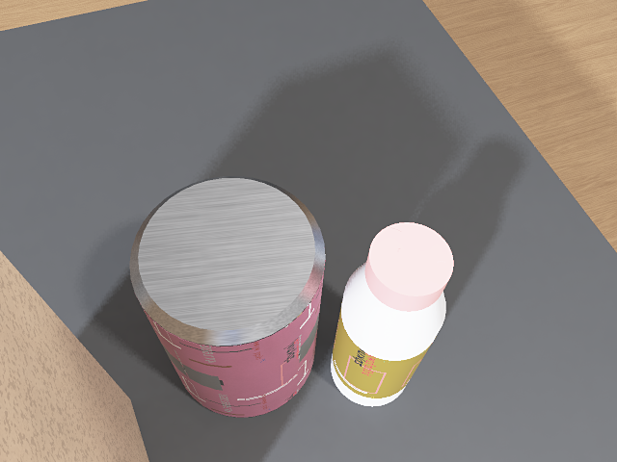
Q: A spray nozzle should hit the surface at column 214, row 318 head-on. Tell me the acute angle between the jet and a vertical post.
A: Roughly 0 deg.
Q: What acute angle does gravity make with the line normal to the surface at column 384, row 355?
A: Roughly 90 deg.
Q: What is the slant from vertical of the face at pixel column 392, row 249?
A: Roughly 90 deg.
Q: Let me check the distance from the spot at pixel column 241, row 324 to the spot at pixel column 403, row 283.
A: Roughly 58 millimetres.
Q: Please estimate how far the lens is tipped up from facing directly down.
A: Roughly 32 deg.
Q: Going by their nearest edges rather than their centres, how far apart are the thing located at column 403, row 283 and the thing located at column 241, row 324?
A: Roughly 9 millimetres.
